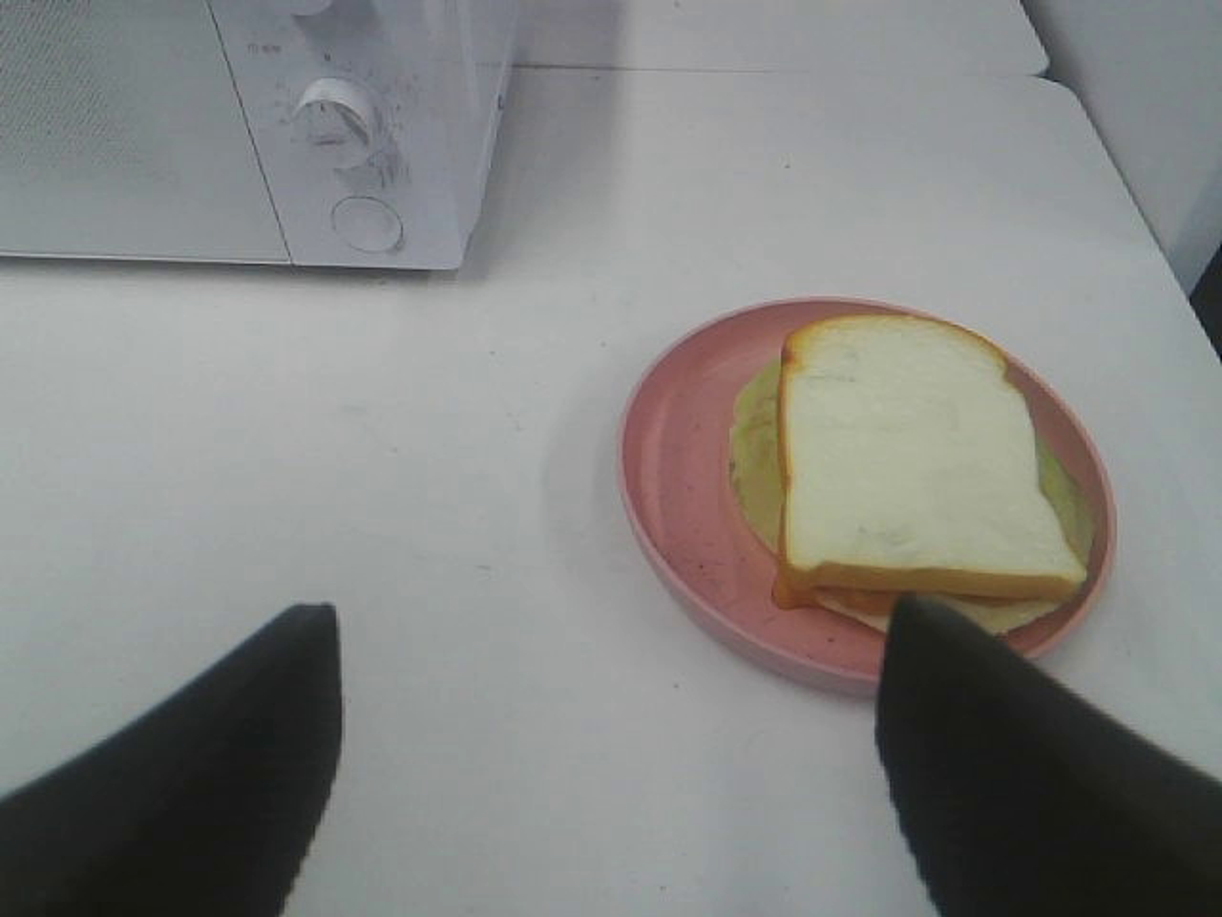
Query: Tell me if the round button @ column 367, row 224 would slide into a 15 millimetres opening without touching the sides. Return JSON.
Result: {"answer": false}
